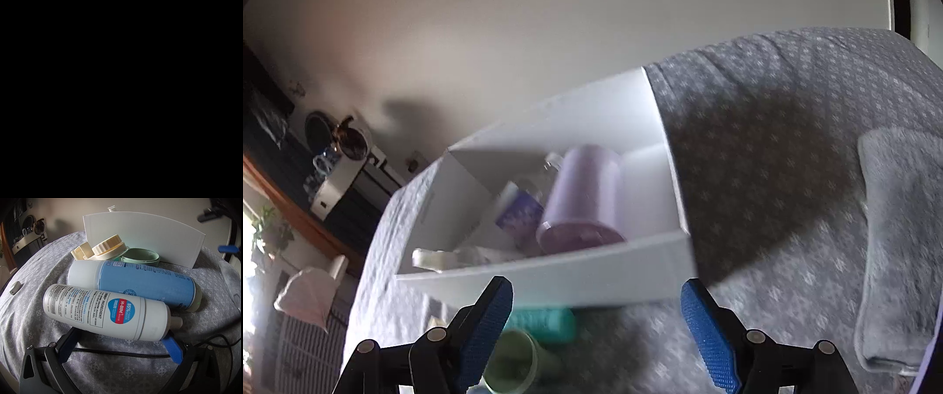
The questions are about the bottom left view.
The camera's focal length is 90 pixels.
distance from the white box located at <143, 238> to the blue spray can located at <144, 282>	0.128 metres
lens-to-blue spray can located at <144, 282> distance	0.090 metres
estimated depth of the white box located at <143, 238>	0.155 metres
the point at <188, 311> camera depth	0.110 metres
